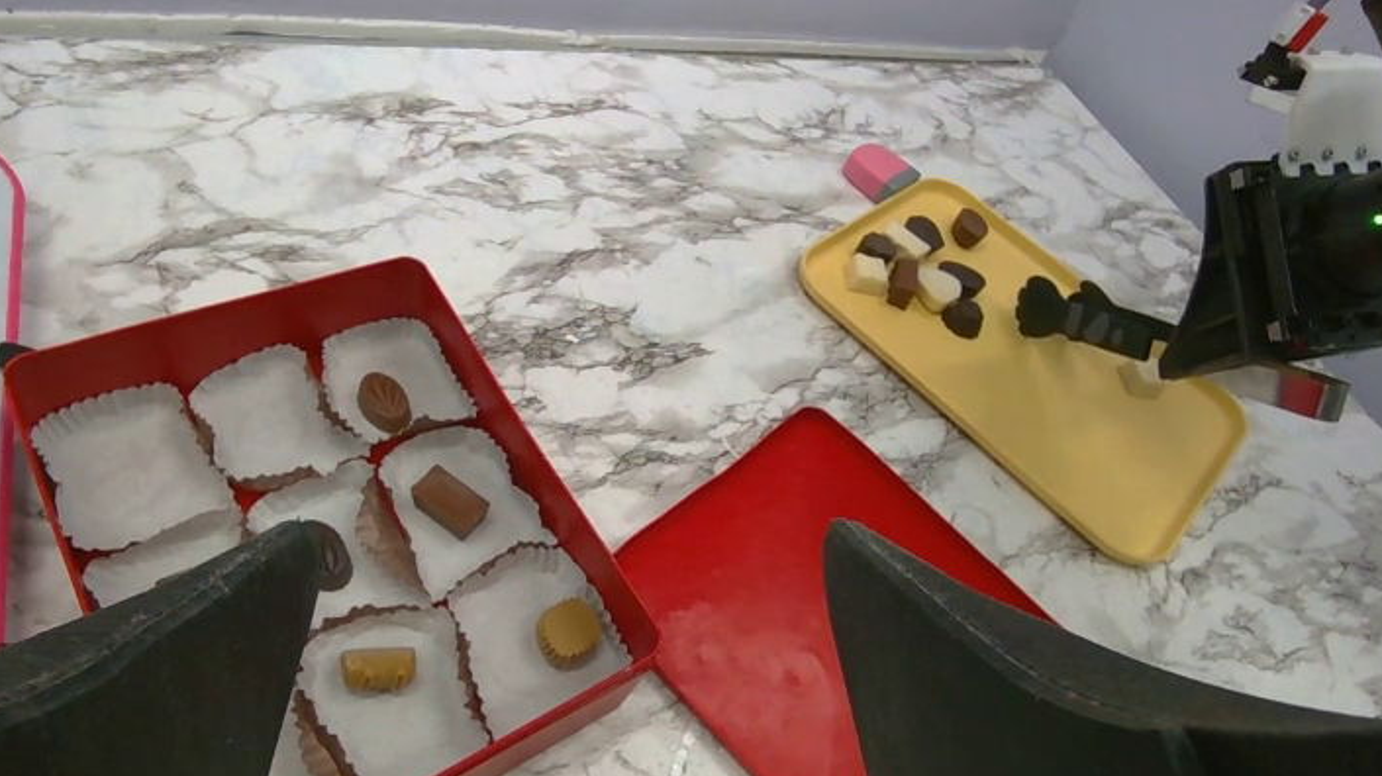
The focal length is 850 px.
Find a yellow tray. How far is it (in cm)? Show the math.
Position in the image: (1118, 455)
Edges: (848, 223), (1203, 501)
Size in the image = sqrt((1203 - 848)^2 + (501 - 223)^2) = 451 px
Real size ≈ 31.2 cm
Depth = focal length * real size / size in the image = 850 * 31.2 / 451 = 58.8 cm
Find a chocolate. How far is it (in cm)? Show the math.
Position in the image: (444, 494)
Edges: (420, 480), (477, 524)
Size in the image = sqrt((477 - 420)^2 + (524 - 480)^2) = 72 px
Real size ≈ 3.7 cm
Depth = focal length * real size / size in the image = 850 * 3.7 / 72 = 43.7 cm
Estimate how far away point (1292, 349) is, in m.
0.422
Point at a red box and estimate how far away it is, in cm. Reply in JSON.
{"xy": [177, 347], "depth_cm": 41.2}
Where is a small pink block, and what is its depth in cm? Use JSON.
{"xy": [875, 171], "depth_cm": 67.9}
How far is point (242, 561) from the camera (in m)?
0.119
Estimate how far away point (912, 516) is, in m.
0.503
